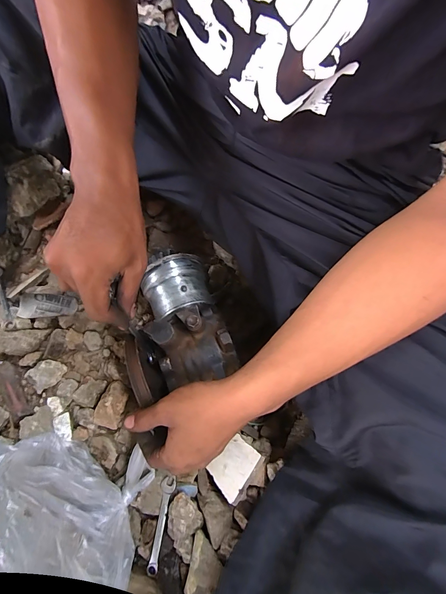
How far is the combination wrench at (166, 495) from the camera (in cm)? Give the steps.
Opposite edges: (170, 475), (148, 575)
Real size across the view ~ 12.4 cm
Apparent size = sqrt((170 - 148)**2 + (575 - 475)**2) = 102 px
Focal length ~ 310 px
Distance = focal length * real size / apparent size = 310 * 12.4 / 102 = 37.7 cm
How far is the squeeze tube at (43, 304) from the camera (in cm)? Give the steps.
Opposite edges: (18, 306), (78, 306)
Real size across the view ~ 9.7 cm
Apparent size = 78 - 18 = 60 px
Distance = focal length * real size / apparent size = 310 * 9.7 / 60 = 50.1 cm
